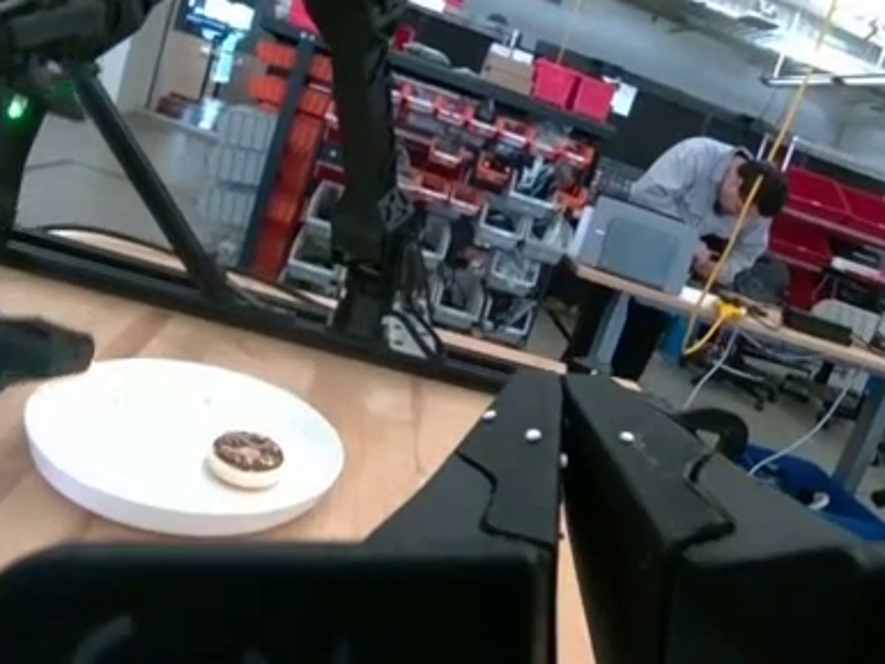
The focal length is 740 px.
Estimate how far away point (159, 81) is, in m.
4.30
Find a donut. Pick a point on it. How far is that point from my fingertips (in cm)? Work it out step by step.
Where the fingertips would meet: pixel (555, 386), depth ≈ 10.9 cm
Donut: pixel (247, 460), depth ≈ 46.5 cm
Ahead = object depth - fingertip depth = 46.5 - 10.9 = 35.6 cm
Right of the fingertips ≈ -15.9 cm
Down from the fingertips ≈ 10.8 cm
Total distance = sqrt(ahead^2 + right^2 + down^2) = sqrt(35.6^2 + (-15.9)^2 + 10.8^2) = 40.5 cm
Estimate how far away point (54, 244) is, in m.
0.72
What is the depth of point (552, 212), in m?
2.29
